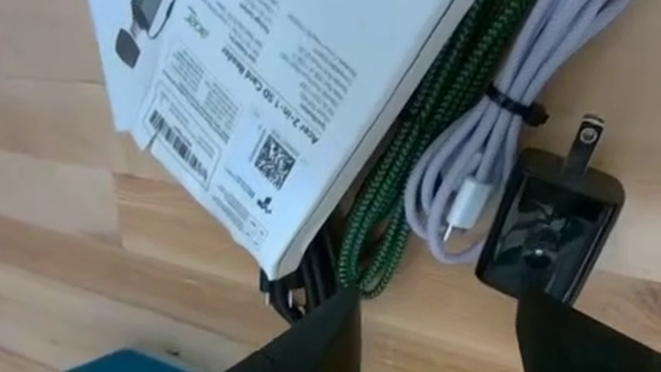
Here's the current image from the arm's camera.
What depth does the camera see pixel (45, 173) at (centimetres)? Round it. I'd estimate 31 centimetres.
From the camera's point of view, is pixel (139, 184) or pixel (116, 68) farther away? The more distant is pixel (139, 184).
How far back from the lens is pixel (504, 145) (centimetres)? Round it. It's 15 centimetres away.
From pixel (368, 275), how far is pixel (504, 145) (centimetres)? Round it. approx 7 centimetres
camera to pixel (470, 273) distance pls
Measure in centimetres. Round it. Pixel (470, 273) sits about 18 centimetres away.
Please determine how far apart pixel (45, 173) and pixel (116, 68) are. Measure in centimetres. Round it. ~12 centimetres
What's the camera's distance to pixel (232, 101) (centimetres)? Round it. Approximately 17 centimetres.
